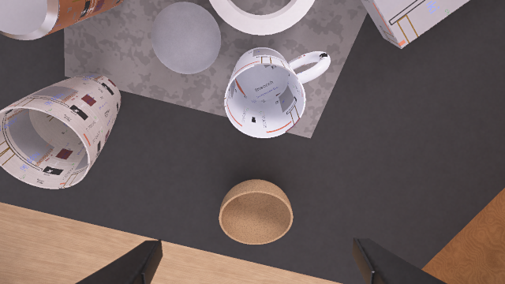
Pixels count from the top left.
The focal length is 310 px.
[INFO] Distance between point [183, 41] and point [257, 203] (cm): 25 cm
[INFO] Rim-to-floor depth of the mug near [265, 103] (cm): 7 cm
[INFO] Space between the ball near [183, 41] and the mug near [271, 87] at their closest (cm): 2 cm
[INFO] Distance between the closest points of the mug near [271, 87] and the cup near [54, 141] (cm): 11 cm
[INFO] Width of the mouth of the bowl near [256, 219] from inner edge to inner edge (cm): 9 cm
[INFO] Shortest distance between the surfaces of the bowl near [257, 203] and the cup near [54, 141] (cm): 15 cm
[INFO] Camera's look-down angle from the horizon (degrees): 59°
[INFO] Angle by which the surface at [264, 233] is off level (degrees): 82°
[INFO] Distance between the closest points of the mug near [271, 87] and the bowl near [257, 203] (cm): 9 cm
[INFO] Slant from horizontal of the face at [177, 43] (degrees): 8°
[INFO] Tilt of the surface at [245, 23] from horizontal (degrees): 0°
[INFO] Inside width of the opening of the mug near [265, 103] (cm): 7 cm
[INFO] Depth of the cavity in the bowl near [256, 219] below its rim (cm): 4 cm
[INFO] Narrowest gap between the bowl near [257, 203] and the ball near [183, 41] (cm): 15 cm
